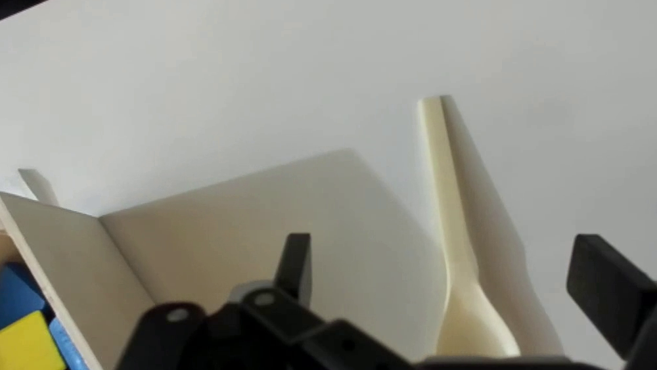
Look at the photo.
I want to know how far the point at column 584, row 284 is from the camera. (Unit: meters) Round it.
Approximately 0.15 m
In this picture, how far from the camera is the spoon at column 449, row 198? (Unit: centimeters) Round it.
Approximately 22 cm
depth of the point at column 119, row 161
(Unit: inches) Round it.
Approximately 10 in
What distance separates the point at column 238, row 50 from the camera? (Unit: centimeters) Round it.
Approximately 27 cm
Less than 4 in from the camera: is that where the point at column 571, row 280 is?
No
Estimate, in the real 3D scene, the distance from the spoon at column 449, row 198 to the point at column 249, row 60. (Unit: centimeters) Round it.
Approximately 13 cm
